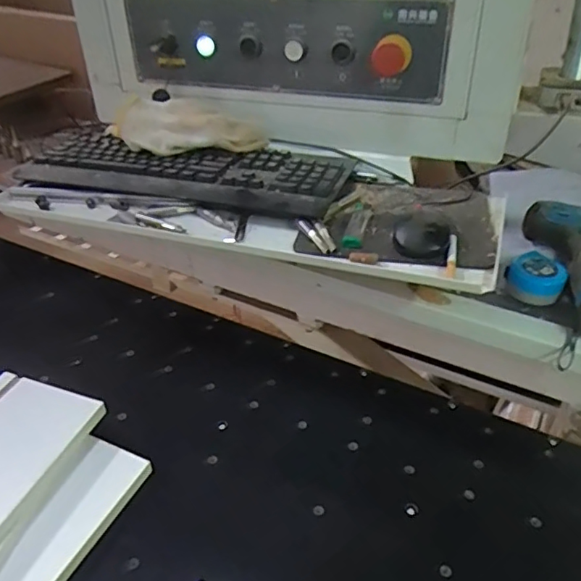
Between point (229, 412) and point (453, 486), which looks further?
point (229, 412)

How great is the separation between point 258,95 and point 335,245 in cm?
26.0

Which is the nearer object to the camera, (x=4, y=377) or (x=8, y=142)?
(x=4, y=377)

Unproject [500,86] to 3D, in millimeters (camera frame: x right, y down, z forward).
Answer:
(254, -247, 674)

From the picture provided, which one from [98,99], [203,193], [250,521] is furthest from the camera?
[98,99]

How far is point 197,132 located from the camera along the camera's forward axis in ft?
2.518

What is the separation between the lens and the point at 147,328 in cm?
87.8

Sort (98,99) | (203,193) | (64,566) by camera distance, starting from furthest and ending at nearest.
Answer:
(98,99), (203,193), (64,566)

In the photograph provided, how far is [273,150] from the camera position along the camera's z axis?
759 millimetres

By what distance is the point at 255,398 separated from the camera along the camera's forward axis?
754mm

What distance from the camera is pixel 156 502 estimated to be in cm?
62.8

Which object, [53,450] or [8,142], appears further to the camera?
[8,142]

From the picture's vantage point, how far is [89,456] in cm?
65.0

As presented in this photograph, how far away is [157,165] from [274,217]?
19.5 centimetres

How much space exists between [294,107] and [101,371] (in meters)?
0.467

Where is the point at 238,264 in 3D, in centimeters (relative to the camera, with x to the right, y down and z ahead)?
(-10.9, -5.6, 116.9)

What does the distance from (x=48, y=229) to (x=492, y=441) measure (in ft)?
6.310

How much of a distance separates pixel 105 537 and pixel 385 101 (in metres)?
0.610

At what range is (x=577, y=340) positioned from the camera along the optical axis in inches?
24.31

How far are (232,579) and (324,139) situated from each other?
573 mm

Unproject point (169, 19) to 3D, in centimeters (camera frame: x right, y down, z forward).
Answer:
(-15.5, -34.8, 71.3)

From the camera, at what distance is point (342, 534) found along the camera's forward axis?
596 millimetres

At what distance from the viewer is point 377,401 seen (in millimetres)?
741
